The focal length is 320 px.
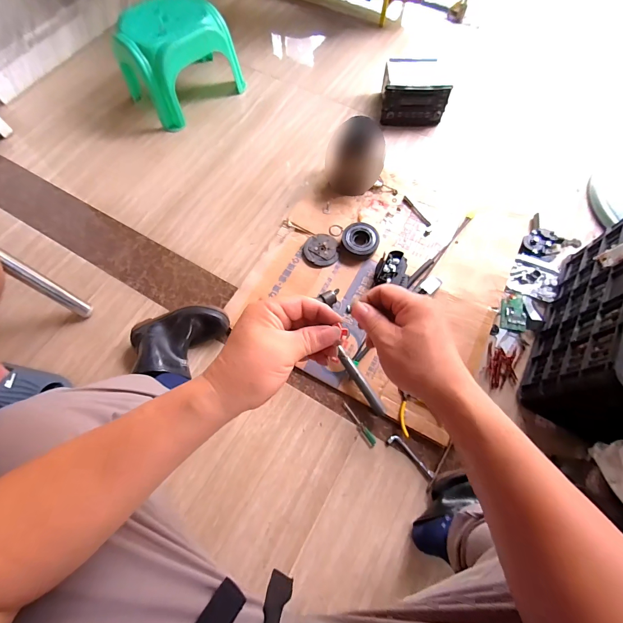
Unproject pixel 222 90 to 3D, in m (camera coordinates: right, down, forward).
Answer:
(-0.352, -0.873, 1.248)

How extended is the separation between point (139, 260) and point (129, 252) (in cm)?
4.1

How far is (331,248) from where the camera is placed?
898 millimetres

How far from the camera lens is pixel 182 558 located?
0.326m

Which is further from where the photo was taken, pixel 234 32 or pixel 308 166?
pixel 234 32

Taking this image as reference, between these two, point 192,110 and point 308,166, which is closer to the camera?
point 308,166

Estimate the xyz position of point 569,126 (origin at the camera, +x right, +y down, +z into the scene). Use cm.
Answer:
(90.0, -64.5, 110.2)

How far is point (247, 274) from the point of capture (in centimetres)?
89.6

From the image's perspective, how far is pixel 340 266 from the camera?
0.884m

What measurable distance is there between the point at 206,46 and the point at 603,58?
4.962 ft

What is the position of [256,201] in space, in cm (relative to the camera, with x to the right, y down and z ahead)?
(-17.6, -35.0, 100.3)

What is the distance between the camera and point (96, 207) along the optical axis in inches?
40.07

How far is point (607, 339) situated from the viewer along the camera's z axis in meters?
0.577

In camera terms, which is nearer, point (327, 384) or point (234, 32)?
point (327, 384)

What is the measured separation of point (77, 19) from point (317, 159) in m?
1.239

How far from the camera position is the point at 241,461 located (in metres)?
0.723

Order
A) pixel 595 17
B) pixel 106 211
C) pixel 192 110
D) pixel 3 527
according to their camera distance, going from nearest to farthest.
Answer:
pixel 3 527 → pixel 106 211 → pixel 192 110 → pixel 595 17

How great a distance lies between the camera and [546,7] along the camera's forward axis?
4.598ft

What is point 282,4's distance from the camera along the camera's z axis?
4.943 feet

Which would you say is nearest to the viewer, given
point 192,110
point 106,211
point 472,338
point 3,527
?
point 3,527

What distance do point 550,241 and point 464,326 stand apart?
1.278 ft

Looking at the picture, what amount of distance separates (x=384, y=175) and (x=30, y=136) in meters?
1.338

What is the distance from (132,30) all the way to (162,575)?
1.369 meters
